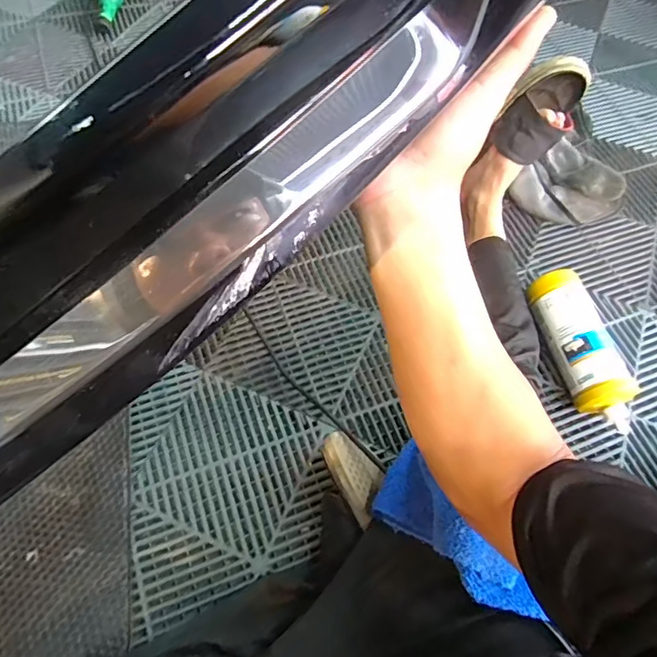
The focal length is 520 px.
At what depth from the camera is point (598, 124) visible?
3.485 ft

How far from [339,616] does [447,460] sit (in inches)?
9.46

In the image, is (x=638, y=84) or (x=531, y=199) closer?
(x=531, y=199)

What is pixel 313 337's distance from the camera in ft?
2.638

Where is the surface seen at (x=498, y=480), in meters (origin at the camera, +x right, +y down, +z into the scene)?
(0.116, 0.103, 0.354)

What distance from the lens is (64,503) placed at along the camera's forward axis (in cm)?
65.7

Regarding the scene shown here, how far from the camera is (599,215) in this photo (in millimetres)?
928

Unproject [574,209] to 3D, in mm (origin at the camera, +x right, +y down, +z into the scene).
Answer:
(441, -213, 927)

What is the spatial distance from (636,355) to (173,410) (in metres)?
0.702

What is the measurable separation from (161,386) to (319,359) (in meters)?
0.230

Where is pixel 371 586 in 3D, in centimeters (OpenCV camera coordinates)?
(4.1, 25.0, 50.6)

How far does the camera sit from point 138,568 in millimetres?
632

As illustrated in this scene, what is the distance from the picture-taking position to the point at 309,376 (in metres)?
0.768

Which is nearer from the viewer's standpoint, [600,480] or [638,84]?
[600,480]

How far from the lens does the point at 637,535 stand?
10.70 inches

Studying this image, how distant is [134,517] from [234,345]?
269 mm

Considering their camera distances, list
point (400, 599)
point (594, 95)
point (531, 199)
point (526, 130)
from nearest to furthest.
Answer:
1. point (400, 599)
2. point (526, 130)
3. point (531, 199)
4. point (594, 95)

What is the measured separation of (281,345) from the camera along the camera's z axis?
79.1 cm

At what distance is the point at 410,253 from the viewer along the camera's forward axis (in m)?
0.302

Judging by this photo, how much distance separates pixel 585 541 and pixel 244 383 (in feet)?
1.773

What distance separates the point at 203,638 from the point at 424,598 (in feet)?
0.809

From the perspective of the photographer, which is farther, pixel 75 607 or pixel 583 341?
pixel 583 341

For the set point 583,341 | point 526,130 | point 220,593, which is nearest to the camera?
point 220,593
